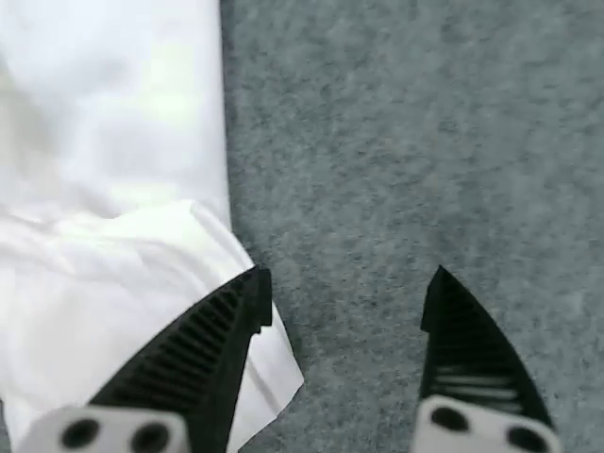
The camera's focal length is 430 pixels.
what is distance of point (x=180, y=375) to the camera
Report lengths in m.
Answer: Depth: 0.089 meters.
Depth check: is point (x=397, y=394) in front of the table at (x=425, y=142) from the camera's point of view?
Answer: no
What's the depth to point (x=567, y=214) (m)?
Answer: Close to 0.206 meters.
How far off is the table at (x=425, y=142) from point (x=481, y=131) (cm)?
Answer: About 2.6 centimeters, straight-line.
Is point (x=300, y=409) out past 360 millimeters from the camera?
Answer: no
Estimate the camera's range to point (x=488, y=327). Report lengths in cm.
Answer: Approximately 10.2 centimeters.
